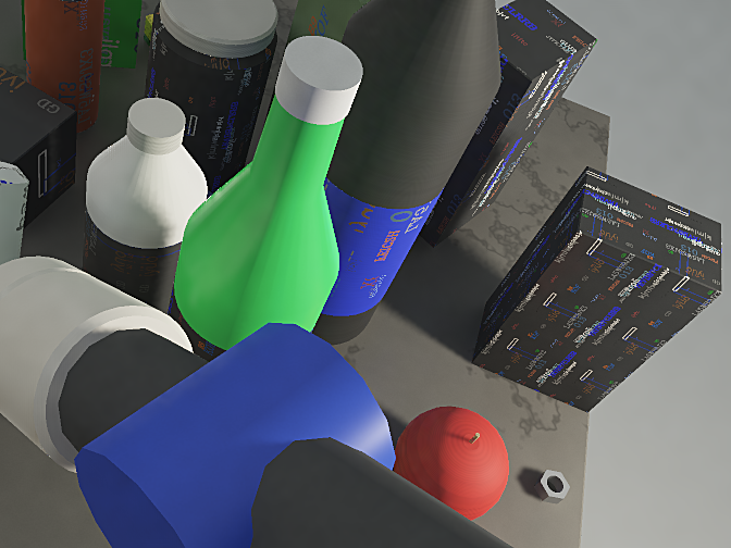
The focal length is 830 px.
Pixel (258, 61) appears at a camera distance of 55cm.
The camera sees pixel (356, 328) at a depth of 59cm.
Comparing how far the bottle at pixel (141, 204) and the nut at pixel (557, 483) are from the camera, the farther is the nut.
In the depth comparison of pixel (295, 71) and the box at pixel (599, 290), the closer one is pixel (295, 71).
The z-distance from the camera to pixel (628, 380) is 170cm.
